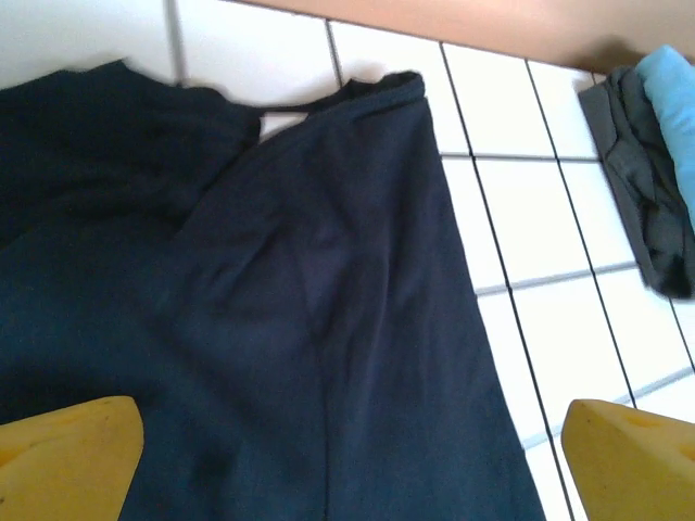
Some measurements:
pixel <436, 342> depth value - 0.256 m.
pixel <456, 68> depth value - 0.333 m.
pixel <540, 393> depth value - 0.288 m.
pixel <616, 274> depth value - 0.360 m.
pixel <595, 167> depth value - 0.386 m.
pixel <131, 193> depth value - 0.193 m.
